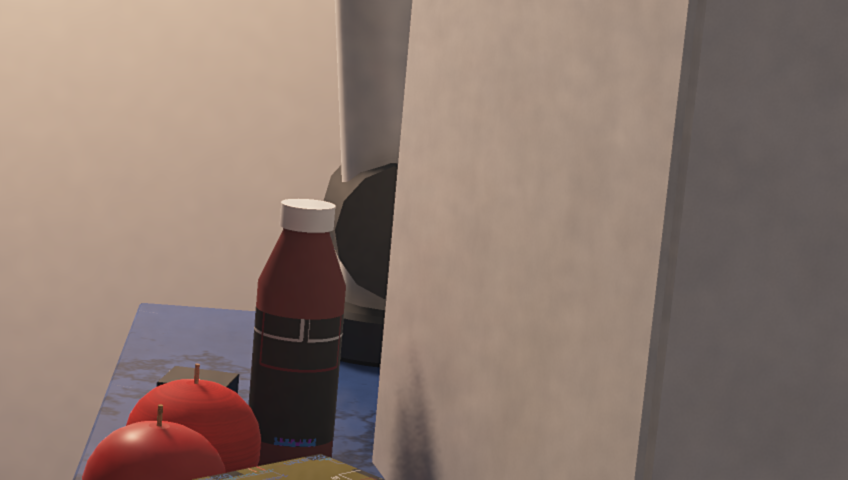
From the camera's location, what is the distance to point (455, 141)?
1.013m

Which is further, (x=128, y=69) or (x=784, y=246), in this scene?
(x=128, y=69)

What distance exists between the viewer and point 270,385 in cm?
111.4

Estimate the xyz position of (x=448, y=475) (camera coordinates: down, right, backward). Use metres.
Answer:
(0.117, 0.012, -1.004)

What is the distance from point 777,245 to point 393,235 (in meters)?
0.405

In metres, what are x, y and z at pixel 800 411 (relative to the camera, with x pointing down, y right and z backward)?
(0.065, 0.143, -0.766)

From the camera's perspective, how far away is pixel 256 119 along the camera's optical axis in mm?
3281

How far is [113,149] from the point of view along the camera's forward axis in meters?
3.279

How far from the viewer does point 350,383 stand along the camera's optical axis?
1316 millimetres

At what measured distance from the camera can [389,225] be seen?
1.350 m

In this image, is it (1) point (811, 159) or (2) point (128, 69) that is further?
(2) point (128, 69)

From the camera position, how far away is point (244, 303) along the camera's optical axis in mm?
3340

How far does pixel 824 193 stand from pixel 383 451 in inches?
17.27

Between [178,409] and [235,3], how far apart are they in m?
2.280

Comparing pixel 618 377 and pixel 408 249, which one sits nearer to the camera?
pixel 618 377

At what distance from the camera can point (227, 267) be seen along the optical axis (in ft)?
10.913

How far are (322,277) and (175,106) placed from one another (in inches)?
86.79
